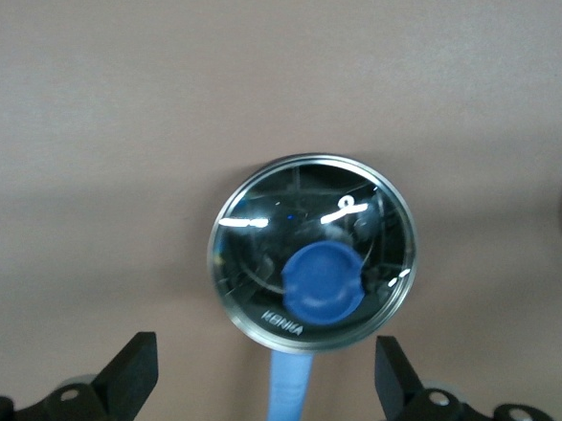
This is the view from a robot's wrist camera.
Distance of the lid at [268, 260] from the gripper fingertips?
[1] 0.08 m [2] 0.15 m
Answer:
[2] 0.15 m
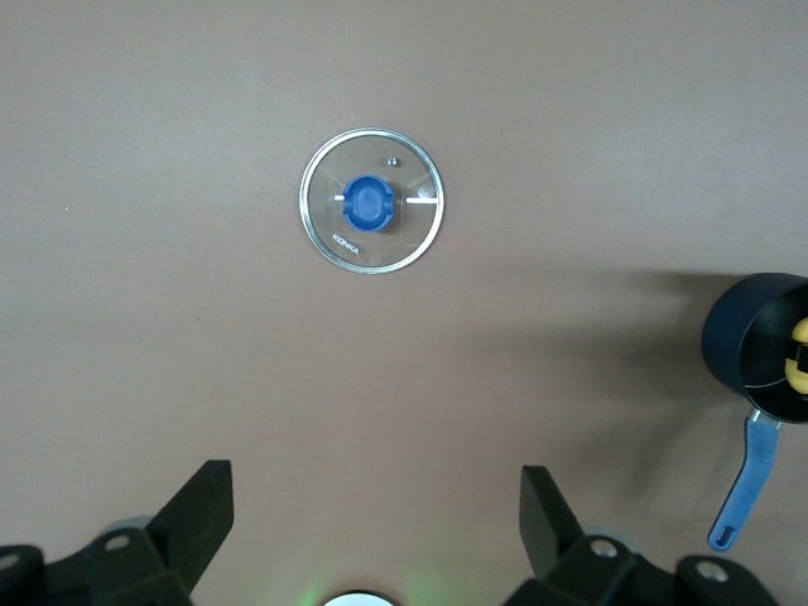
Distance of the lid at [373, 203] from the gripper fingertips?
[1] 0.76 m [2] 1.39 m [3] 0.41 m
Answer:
[3] 0.41 m
